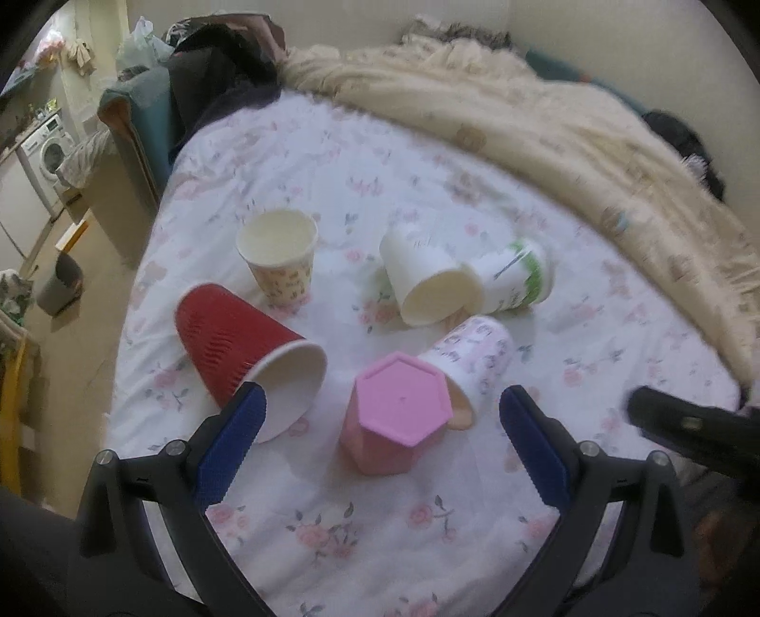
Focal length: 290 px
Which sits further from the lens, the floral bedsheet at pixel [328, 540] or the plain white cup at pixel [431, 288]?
The plain white cup.
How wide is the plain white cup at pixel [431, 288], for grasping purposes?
Around 5.8 cm.
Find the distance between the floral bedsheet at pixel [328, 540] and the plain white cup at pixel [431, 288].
Around 21.3 cm.
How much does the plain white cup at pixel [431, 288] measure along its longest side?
Around 9.2 cm.
